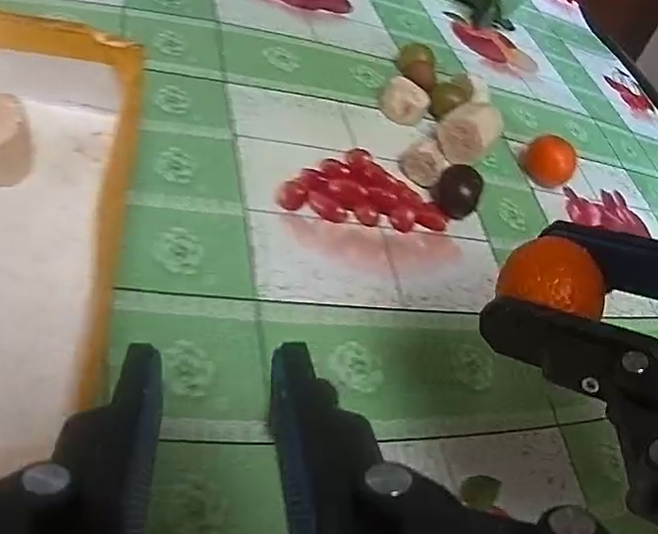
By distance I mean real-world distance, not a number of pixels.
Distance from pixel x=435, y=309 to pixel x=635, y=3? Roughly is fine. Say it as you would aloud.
Sixty-four inches

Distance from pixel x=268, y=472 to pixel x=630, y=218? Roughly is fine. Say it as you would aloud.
Thirteen inches

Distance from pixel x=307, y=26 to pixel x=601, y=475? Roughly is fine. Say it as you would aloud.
Thirteen inches

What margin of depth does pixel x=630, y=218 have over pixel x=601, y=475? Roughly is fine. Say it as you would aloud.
Six inches

